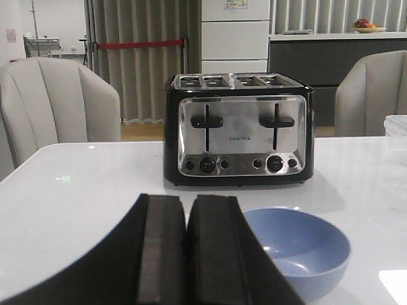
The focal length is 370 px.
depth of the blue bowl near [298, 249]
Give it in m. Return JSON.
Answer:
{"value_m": 0.456}
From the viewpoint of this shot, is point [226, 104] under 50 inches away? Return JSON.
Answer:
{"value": true}
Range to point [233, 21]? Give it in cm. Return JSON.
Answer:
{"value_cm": 315.5}
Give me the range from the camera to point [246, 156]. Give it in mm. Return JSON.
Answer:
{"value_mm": 648}
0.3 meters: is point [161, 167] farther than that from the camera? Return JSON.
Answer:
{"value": true}
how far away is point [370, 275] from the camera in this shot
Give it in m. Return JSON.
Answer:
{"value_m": 0.443}
